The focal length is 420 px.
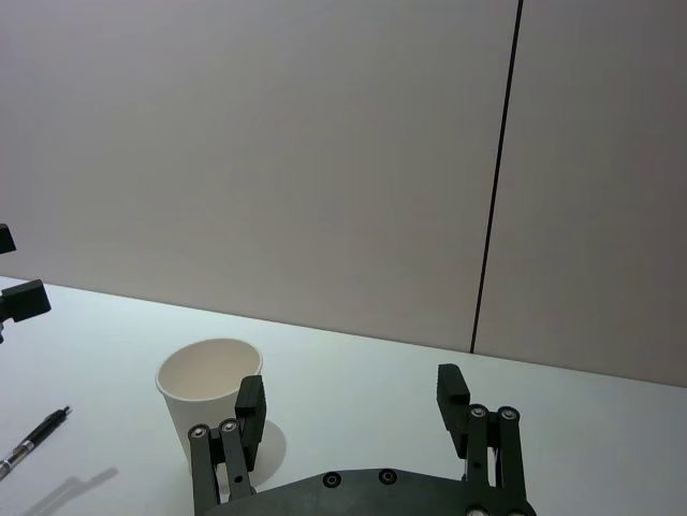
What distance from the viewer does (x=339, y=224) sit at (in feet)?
2.053

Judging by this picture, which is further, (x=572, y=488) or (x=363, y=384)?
(x=363, y=384)

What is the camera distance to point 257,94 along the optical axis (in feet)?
1.921

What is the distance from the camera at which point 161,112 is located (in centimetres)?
62.9

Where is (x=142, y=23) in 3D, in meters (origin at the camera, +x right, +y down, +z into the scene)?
(-0.283, -0.327, 0.582)

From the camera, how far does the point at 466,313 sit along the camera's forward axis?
2.066 ft

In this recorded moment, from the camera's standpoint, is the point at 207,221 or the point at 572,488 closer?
the point at 572,488

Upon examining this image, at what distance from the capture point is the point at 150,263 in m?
0.743

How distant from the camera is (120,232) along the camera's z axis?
73.3cm

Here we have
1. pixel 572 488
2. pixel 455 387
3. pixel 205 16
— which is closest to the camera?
pixel 455 387

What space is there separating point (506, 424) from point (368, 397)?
0.442m

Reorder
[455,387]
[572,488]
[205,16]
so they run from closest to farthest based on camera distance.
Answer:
[455,387] → [572,488] → [205,16]

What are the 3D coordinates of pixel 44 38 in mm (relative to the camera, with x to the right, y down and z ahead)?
(-454, -331, 630)

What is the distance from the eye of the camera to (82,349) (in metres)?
0.609

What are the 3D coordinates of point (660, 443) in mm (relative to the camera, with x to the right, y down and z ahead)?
(389, 229, 516)

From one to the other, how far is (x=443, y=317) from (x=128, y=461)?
44.7cm

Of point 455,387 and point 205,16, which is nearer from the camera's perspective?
point 455,387

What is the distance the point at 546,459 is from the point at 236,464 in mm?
485

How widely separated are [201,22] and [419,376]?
571 mm

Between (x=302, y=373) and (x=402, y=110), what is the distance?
0.379 meters

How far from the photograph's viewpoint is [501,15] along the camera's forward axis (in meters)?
0.484

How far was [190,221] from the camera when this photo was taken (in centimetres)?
68.9

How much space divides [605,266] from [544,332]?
12.6 centimetres
